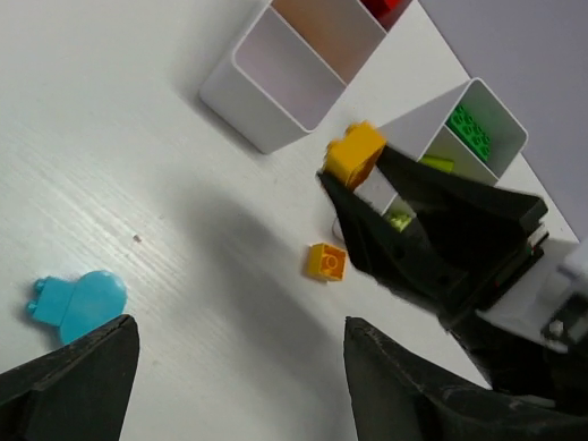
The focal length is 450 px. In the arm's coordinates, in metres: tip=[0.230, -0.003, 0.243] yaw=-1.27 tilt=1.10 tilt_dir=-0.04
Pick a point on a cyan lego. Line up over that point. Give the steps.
Cyan lego: at (76, 306)
Spot straight below the gripper: (88, 326)
Gap right in the picture ≈ -0.015 m
Gap up in the picture ≈ 0.015 m
Picture right, in the arm's axes = (cos(yaw), sin(yaw)) = (cos(-1.27), sin(-1.27)) = (0.296, -0.955)
Picture up, in the arm's axes = (-sin(yaw), cos(yaw)) = (0.955, 0.296)
Move = gap right * picture right + gap up * picture up = -0.015 * (0.296, -0.955) + 0.015 * (0.955, 0.296) = (0.010, 0.019) m
Target = tip + move = (0.230, -0.003) + (0.010, 0.019) = (0.240, 0.016) m
Distance to move = sqrt(0.010^2 + 0.019^2) = 0.021 m
Lined up before moving (within 0.02 m)? 0.021 >= 0.02, so no
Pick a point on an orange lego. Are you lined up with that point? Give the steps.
Orange lego: at (350, 158)
Spot straight below the gripper: (88, 326)
Gap right in the picture ≈ 0.110 m
Gap up in the picture ≈ 0.101 m
Picture right, in the arm's axes = (cos(yaw), sin(yaw)) = (cos(-1.27), sin(-1.27)) = (0.296, -0.955)
Picture up, in the arm's axes = (-sin(yaw), cos(yaw)) = (0.955, 0.296)
Move = gap right * picture right + gap up * picture up = 0.110 * (0.296, -0.955) + 0.101 * (0.955, 0.296) = (0.129, -0.075) m
Target = tip + move = (0.230, -0.003) + (0.129, -0.075) = (0.359, -0.078) m
Distance to move = sqrt(0.129^2 + (-0.075)^2) = 0.149 m
Lined up (within 0.02 m)? 0.149 >= 0.02, so no
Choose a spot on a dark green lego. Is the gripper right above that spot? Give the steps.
Dark green lego: at (461, 121)
Spot straight below the gripper: (88, 326)
Gap right in the picture ≈ 0.307 m
Gap up in the picture ≈ 0.196 m
Picture right, in the arm's axes = (cos(yaw), sin(yaw)) = (cos(-1.27), sin(-1.27)) = (0.296, -0.955)
Picture up, in the arm's axes = (-sin(yaw), cos(yaw)) = (0.955, 0.296)
Move = gap right * picture right + gap up * picture up = 0.307 * (0.296, -0.955) + 0.196 * (0.955, 0.296) = (0.278, -0.235) m
Target = tip + move = (0.230, -0.003) + (0.278, -0.235) = (0.508, -0.238) m
Distance to move = sqrt(0.278^2 + (-0.235)^2) = 0.364 m
Lined up (within 0.02 m)? 0.364 >= 0.02, so no
